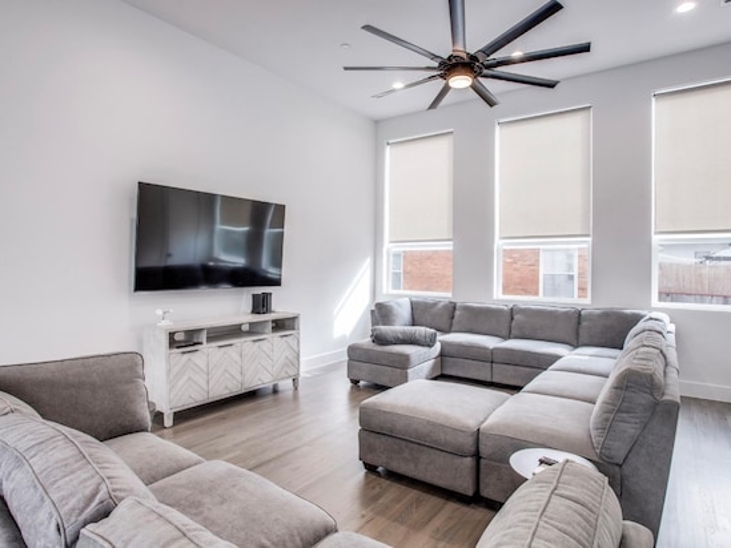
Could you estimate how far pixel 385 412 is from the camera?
2.68 m

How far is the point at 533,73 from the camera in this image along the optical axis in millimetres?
4836

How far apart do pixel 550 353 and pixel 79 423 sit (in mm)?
3883

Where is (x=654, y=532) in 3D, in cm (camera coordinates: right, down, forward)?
(132, 119, 197)

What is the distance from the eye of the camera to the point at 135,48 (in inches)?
150

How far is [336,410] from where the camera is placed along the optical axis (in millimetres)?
3998

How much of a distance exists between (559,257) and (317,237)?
3.02m

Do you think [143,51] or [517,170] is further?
[517,170]

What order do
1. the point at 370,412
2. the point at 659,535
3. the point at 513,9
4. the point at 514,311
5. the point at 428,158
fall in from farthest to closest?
the point at 428,158 > the point at 514,311 > the point at 513,9 > the point at 370,412 > the point at 659,535

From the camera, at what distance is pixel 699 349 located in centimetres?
431

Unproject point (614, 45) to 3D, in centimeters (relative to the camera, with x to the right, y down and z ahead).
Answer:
(244, -224, 424)

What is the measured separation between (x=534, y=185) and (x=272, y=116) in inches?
127

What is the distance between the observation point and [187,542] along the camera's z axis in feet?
2.53

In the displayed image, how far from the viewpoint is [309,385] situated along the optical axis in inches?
190

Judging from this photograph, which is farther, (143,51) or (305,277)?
(305,277)

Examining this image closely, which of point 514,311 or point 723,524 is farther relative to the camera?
point 514,311

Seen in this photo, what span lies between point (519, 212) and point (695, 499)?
11.9 ft

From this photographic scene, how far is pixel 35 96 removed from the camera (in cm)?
327

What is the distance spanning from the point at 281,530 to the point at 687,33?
517 centimetres

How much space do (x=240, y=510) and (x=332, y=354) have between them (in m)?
4.41

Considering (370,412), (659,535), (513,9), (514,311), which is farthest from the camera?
(514,311)

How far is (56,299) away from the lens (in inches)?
134

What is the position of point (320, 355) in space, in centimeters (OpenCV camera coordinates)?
(-58, 106, 570)
